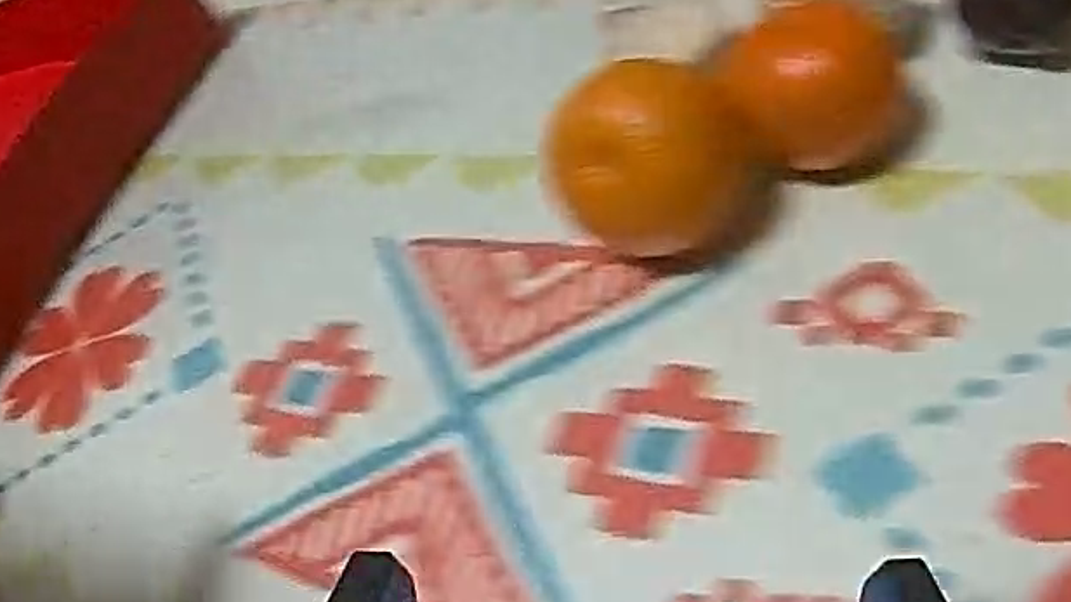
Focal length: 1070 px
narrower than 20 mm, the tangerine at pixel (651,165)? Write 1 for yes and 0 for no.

0

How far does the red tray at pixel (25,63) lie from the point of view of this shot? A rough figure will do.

about 367 mm

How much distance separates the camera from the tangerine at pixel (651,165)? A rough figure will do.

about 180 mm

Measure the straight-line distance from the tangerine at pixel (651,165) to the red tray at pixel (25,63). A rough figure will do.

about 316 mm

